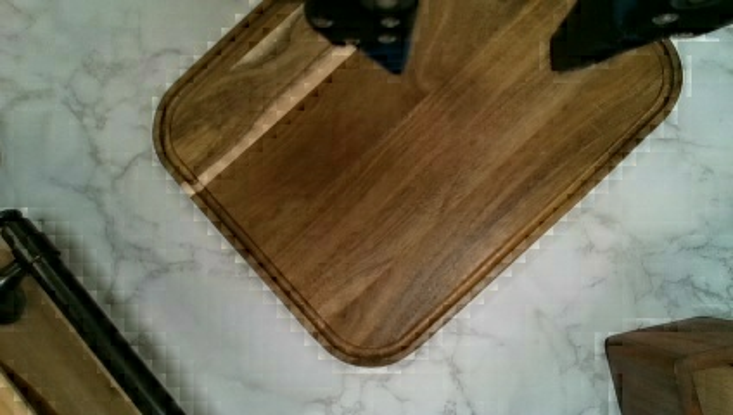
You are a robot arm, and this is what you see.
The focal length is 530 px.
[INFO] the point at (x=479, y=291) distance to camera: 448 millimeters
[INFO] the point at (x=68, y=75) depth from viewpoint: 494 millimeters
[INFO] the point at (x=467, y=197) depth (from camera): 453 millimeters
[INFO] the point at (x=56, y=154) distance from lens: 487 millimeters
[INFO] the point at (x=215, y=113) z-depth: 478 millimeters
[INFO] the point at (x=652, y=113) depth value: 457 millimeters
[INFO] the point at (x=144, y=210) z distance from camera: 477 millimeters
